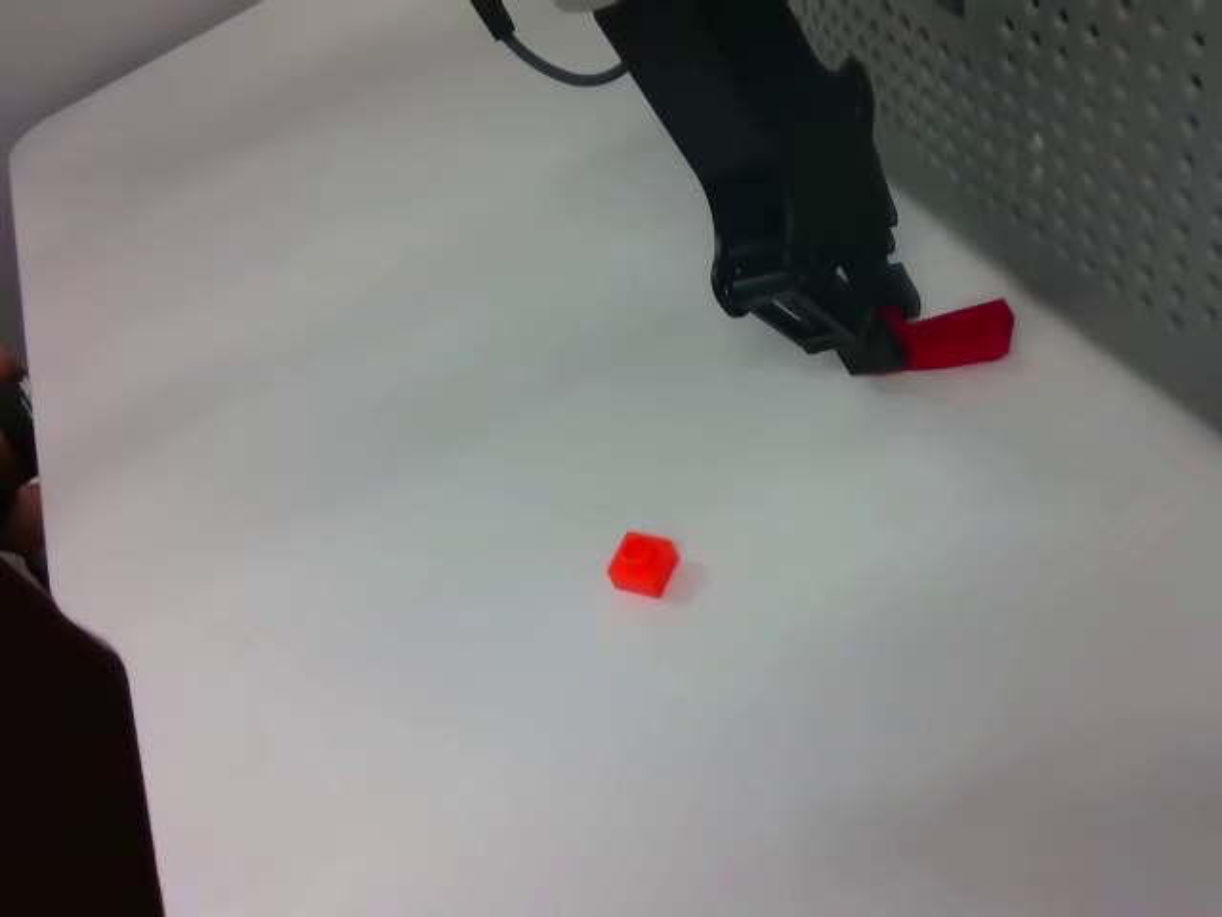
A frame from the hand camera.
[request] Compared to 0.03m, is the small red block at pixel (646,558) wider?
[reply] No
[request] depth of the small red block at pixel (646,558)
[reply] 13.6in
